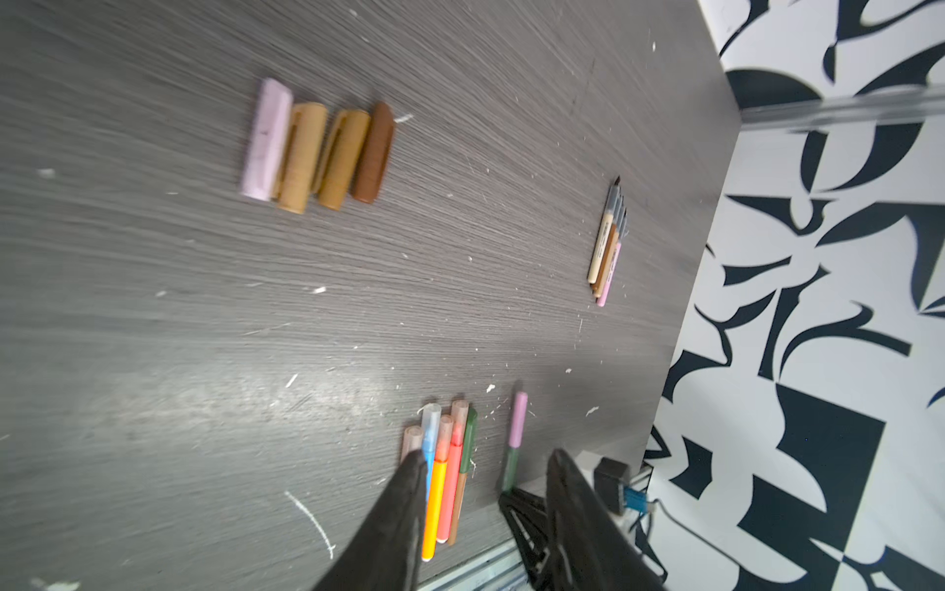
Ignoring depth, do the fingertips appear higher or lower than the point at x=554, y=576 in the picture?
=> higher
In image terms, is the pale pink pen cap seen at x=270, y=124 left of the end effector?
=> yes
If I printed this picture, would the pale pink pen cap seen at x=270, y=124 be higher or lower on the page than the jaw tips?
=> higher
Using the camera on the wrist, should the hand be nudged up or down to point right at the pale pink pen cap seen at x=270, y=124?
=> up
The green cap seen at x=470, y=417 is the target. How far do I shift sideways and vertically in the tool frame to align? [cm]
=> left 0.9 cm and down 15.7 cm
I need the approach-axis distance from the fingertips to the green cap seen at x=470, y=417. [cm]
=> 16.2 cm
